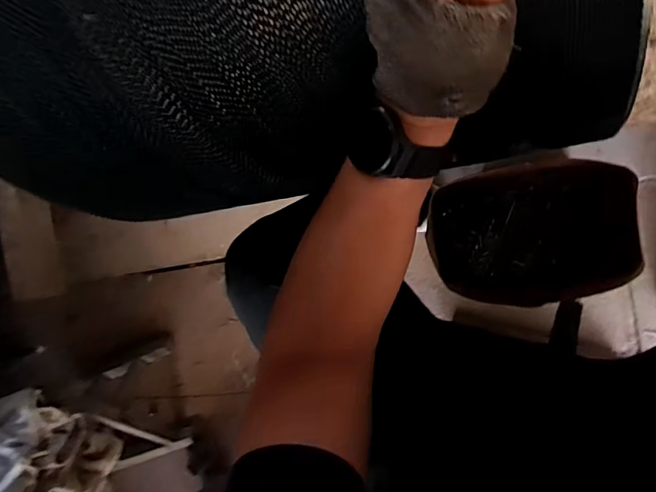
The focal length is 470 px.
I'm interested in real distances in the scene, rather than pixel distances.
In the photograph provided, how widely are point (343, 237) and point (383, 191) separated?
4.6 centimetres

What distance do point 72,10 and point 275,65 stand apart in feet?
0.476

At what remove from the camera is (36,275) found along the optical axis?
1.153 metres

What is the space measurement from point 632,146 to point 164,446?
3.806ft

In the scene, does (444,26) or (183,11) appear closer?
(444,26)

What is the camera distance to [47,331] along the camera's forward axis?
4.361 feet

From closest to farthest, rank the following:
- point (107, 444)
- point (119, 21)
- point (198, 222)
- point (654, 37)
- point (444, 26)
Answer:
point (444, 26) < point (654, 37) < point (119, 21) < point (107, 444) < point (198, 222)

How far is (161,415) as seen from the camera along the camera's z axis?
1201 mm

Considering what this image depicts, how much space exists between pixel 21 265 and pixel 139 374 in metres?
0.351

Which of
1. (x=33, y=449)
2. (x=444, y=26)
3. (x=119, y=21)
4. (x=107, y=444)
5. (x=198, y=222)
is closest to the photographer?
(x=444, y=26)

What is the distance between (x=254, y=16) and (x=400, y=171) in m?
0.147

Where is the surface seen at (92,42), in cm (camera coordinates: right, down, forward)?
(-17.0, -15.3, 35.8)

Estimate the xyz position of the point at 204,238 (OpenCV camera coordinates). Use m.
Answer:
(-0.283, -0.026, 1.178)

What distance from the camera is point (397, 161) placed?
29.4 centimetres

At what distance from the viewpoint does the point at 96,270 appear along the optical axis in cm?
124.6

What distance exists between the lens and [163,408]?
1221 mm

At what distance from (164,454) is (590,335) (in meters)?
0.957

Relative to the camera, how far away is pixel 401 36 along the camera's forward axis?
0.239m

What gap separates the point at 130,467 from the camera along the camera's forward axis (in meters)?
1.218

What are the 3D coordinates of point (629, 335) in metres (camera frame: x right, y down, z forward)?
(0.540, 0.159, 0.798)

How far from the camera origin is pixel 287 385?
1.152ft

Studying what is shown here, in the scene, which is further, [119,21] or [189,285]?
[189,285]
